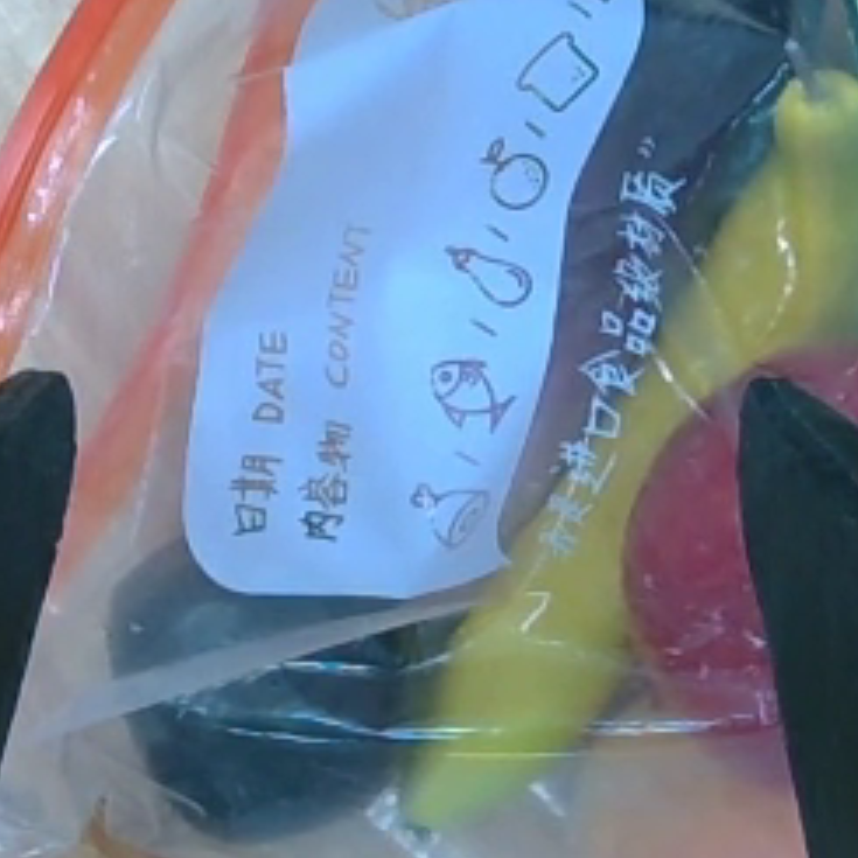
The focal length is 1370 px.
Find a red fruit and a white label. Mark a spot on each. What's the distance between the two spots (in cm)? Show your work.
Red fruit: at (698, 628), depth ~ 22.0 cm
White label: at (379, 330), depth ~ 19.7 cm
Difference across the image ~ 7.1 cm
Depth difference = 22.0 - 19.7 = 2.3 cm
Total distance = sqrt(difference across the image**2 + depth difference**2) = sqrt(7.1**2 + 2.3**2) = 7.5 cm
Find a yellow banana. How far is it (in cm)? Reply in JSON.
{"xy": [800, 250], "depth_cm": 21.3}
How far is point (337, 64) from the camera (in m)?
0.191
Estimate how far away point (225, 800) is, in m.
0.247
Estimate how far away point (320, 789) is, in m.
0.250
